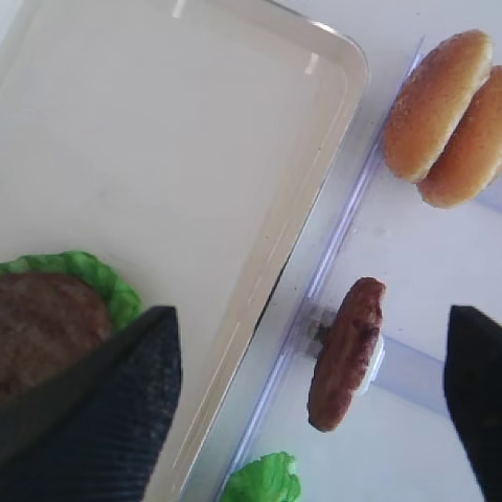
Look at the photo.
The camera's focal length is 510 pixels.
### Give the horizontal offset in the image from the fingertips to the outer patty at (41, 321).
My estimate is 161 mm left.

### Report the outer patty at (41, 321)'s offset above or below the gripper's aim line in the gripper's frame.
It's 93 mm down in the gripper's frame.

